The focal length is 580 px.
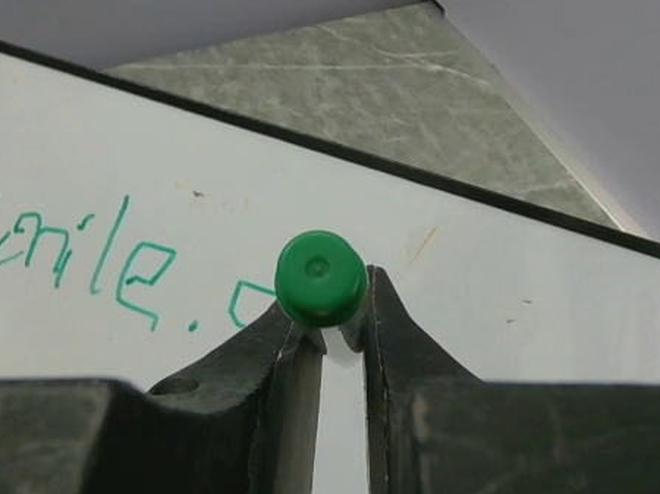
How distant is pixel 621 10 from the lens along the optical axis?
44.7 centimetres

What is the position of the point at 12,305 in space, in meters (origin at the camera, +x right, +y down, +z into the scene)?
(-0.156, 0.028, 0.294)

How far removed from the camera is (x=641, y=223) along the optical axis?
1.613 feet

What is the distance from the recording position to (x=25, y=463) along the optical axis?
0.033m

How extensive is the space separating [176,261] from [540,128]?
0.433 meters

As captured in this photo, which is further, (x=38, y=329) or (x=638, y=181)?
(x=638, y=181)

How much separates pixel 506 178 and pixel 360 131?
5.97 inches

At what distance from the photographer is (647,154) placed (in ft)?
1.542

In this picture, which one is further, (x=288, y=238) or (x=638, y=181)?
(x=638, y=181)

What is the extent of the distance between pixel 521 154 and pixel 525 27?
140mm

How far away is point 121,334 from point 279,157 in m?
0.115

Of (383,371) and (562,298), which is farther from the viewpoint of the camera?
(562,298)

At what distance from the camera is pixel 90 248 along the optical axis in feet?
0.922

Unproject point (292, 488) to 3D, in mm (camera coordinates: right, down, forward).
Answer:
(-6, 38, 93)

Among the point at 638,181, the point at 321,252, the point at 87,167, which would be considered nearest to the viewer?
the point at 321,252

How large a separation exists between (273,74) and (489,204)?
458 mm

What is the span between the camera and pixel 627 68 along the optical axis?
46.2 cm

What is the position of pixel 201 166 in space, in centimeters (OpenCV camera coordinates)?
(-5.8, -3.7, 26.3)

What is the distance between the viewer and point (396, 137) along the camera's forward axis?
1.861ft

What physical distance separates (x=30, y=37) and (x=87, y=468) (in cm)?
72.3

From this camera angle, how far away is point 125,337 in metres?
0.281

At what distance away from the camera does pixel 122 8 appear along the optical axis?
2.123 feet

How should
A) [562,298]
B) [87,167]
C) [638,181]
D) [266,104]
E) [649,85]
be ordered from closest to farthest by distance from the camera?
[562,298] → [87,167] → [649,85] → [638,181] → [266,104]
